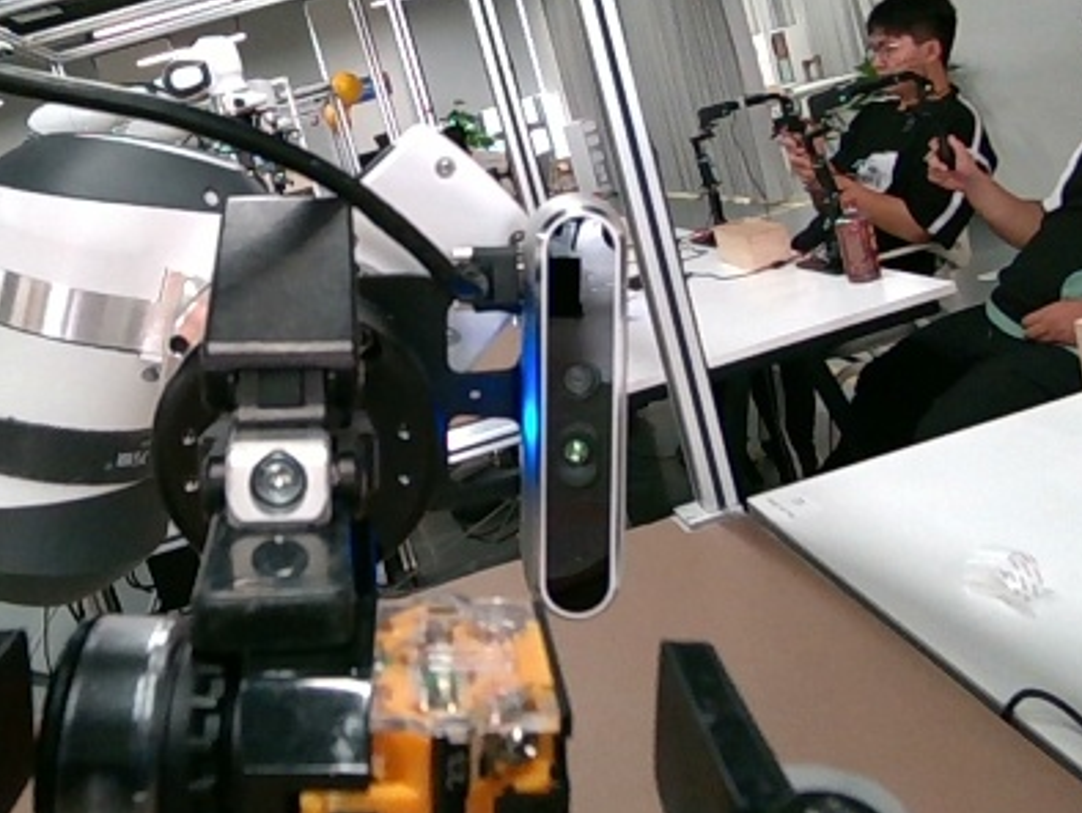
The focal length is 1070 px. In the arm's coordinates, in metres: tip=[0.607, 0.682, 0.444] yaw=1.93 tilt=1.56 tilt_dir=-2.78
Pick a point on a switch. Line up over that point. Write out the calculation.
Switch: pixel (459, 751)
Spot straight below the gripper: (369, 707)
Gap right in the picture ≈ 0.012 m
Gap up in the picture ≈ -0.007 m
Picture right, in the arm's axes = (cos(yaw), sin(yaw)) = (cos(1.93), sin(1.93)) = (-0.352, 0.936)
Picture up, in the arm's axes = (-sin(yaw), cos(yaw)) = (-0.936, -0.352)
Move = gap right · picture right + gap up · picture up = 0.012 · (-0.352, 0.936) + (-0.007) · (-0.936, -0.352) = (0.002, 0.014) m
Goal = tip + move = (0.607, 0.682) + (0.002, 0.014) = (0.609, 0.696) m
Distance to move = √(0.002² + 0.014²) = 0.014 m
Lined up before moving (within 0.02 m)? 0.014 < 0.02, so yes
